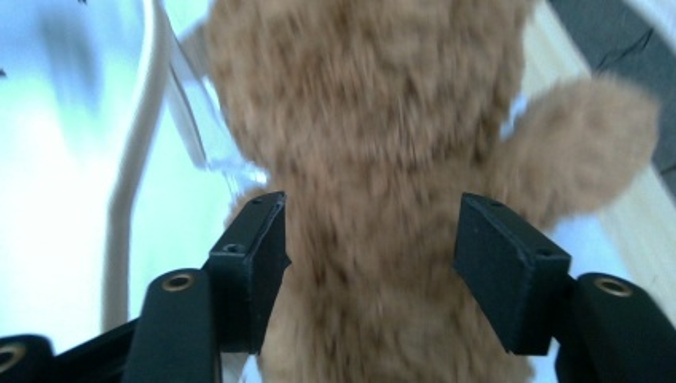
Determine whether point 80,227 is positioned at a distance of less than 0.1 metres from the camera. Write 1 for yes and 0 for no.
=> 0
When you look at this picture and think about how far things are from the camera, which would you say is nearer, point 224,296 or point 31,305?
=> Point 224,296.
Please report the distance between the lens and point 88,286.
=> 0.297 metres.
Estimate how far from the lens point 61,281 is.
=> 0.299 metres.
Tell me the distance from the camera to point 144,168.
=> 0.323 metres.
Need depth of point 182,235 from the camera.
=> 0.305 metres.
